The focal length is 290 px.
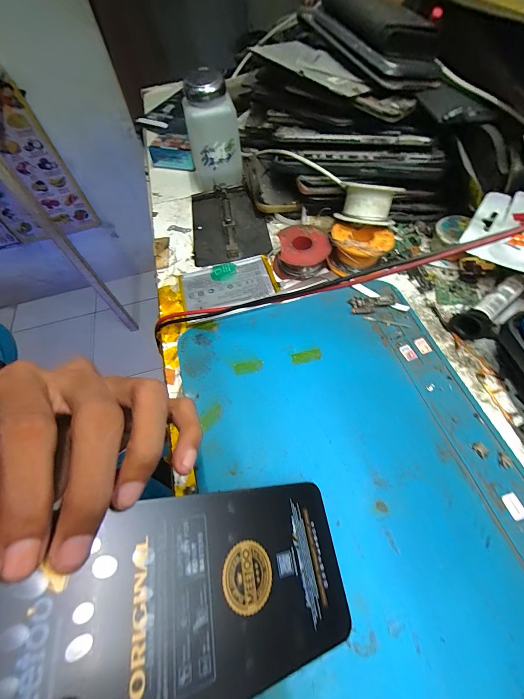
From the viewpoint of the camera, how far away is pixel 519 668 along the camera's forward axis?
140mm

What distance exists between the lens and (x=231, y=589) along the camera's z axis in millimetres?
123

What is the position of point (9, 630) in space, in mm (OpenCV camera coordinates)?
(-73, 81, 85)

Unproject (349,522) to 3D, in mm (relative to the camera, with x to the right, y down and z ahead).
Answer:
(52, 102, 174)

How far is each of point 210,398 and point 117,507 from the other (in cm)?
11.0

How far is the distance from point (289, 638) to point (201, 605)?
46 millimetres

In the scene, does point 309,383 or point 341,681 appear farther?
point 309,383

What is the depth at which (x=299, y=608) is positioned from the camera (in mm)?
136

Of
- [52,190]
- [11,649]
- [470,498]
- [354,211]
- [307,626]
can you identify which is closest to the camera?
[11,649]

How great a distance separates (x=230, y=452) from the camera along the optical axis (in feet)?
0.648

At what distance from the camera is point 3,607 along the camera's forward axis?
8.6 centimetres

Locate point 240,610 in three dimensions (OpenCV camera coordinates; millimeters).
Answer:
(-9, 108, 121)

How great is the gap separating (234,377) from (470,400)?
0.559 ft

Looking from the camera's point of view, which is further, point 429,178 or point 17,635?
point 429,178

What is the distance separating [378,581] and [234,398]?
13.5 cm

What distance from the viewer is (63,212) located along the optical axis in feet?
4.293

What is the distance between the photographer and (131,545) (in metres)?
0.111

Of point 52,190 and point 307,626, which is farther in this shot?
point 52,190

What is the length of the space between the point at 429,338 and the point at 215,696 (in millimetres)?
239

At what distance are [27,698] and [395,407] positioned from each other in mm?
210

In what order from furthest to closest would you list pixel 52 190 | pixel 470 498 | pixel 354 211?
pixel 52 190 → pixel 354 211 → pixel 470 498

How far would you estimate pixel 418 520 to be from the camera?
0.171 meters

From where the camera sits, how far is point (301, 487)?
171 mm
